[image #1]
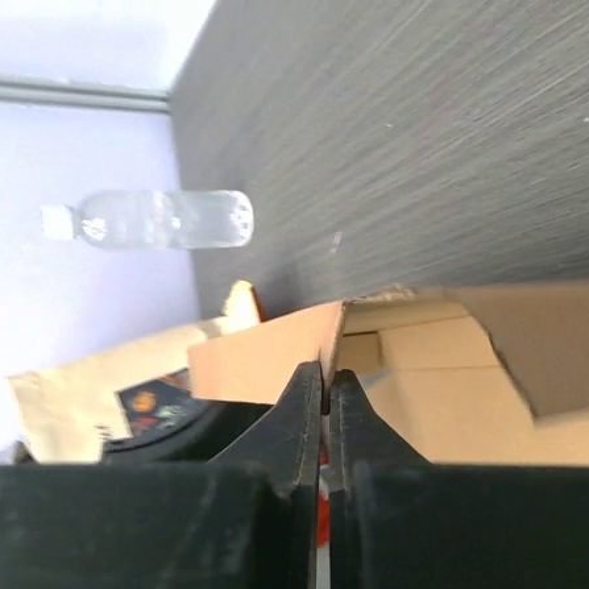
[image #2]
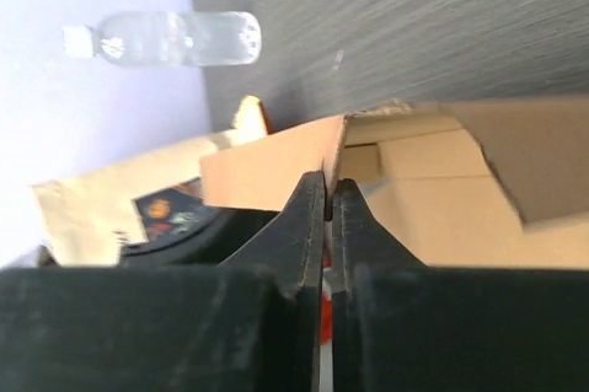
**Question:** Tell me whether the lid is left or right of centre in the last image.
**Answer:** Left

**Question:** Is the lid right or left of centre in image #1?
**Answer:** Left

